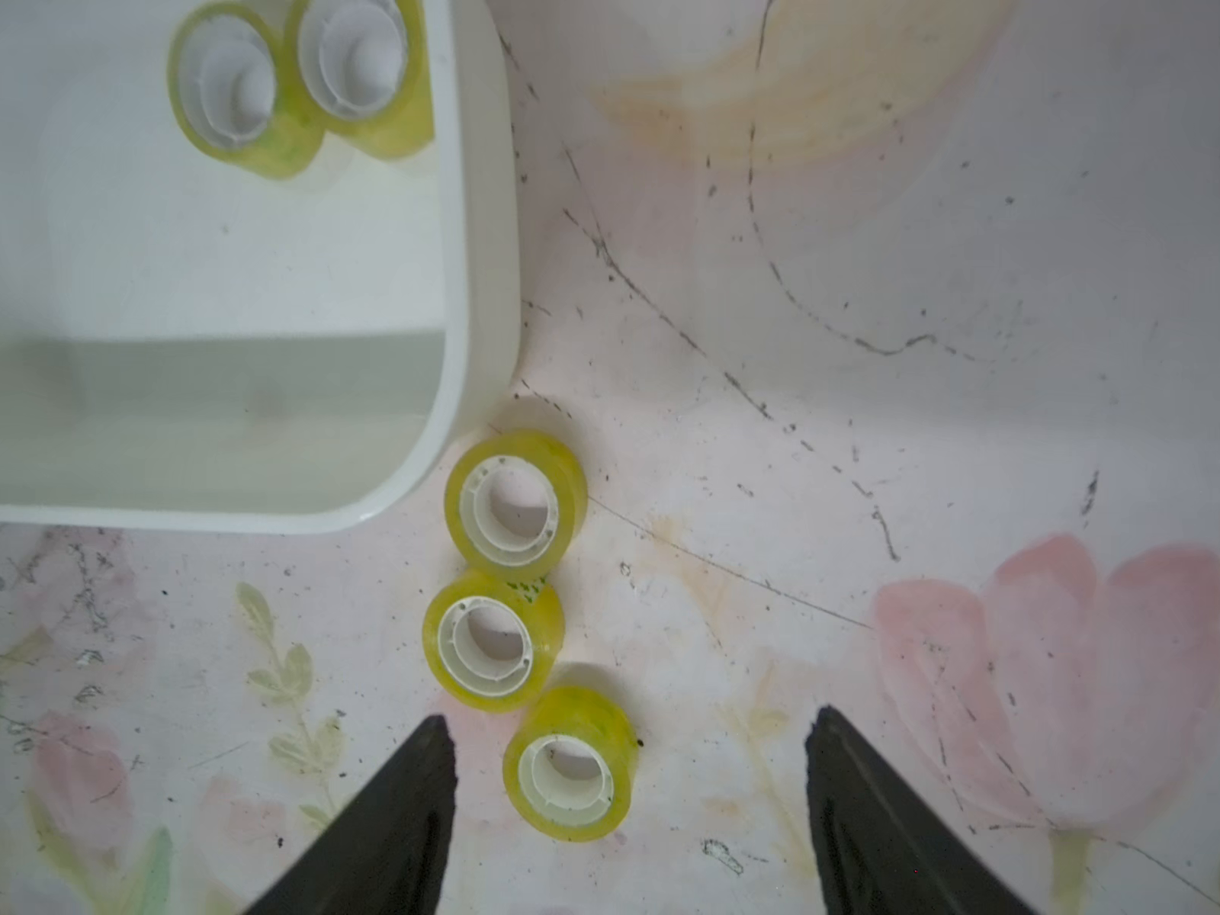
What's the minimum gripper opening that fits around the lowest tape roll at (574, 802)? Reply in plain English.
I'd put it at 47 mm.
From this vantage point, how far off is the lowest tape roll at (574, 802)? Reply in plain English.
194 mm.
